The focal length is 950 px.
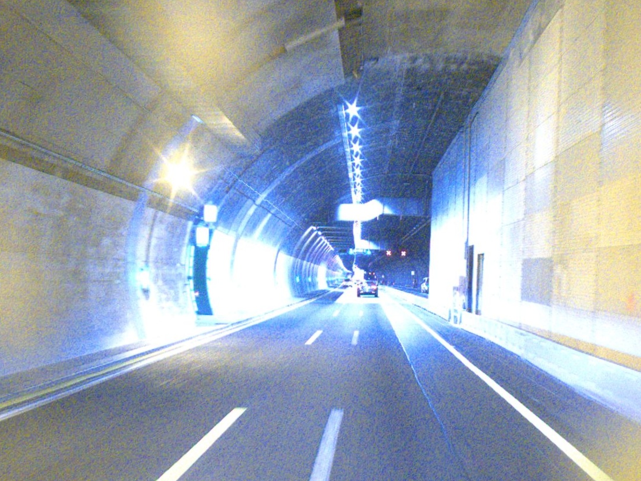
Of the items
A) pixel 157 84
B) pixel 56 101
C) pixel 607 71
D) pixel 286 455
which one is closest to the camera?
pixel 286 455

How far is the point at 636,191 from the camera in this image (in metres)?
13.8

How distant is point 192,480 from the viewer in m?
7.32

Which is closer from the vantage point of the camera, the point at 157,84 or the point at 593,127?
the point at 593,127

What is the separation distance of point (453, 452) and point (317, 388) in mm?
5198

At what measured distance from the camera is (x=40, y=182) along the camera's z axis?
15.7 metres

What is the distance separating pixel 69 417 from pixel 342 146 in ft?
110

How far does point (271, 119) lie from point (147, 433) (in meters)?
19.1

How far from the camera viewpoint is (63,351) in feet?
54.4

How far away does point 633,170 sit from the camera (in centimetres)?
1406

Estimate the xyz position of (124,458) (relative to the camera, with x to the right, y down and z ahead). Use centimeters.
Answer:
(-168, 178, 824)

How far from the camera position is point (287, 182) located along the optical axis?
145 ft

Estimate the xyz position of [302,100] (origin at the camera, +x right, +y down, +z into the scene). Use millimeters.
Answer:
(-497, -3945, 28416)

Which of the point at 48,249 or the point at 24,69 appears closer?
the point at 24,69

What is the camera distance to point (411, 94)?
34.9 meters

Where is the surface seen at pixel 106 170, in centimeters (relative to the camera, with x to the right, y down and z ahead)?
(-410, -127, 1877)

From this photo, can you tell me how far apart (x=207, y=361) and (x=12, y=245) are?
446 centimetres

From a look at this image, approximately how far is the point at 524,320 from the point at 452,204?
22905mm

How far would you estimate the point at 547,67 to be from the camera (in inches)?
858

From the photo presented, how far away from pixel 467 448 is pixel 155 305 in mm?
16586

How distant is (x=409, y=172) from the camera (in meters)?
59.8

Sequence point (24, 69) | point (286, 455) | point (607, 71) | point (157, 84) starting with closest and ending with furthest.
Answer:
1. point (286, 455)
2. point (24, 69)
3. point (607, 71)
4. point (157, 84)

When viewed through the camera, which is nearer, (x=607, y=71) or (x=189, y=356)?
(x=607, y=71)
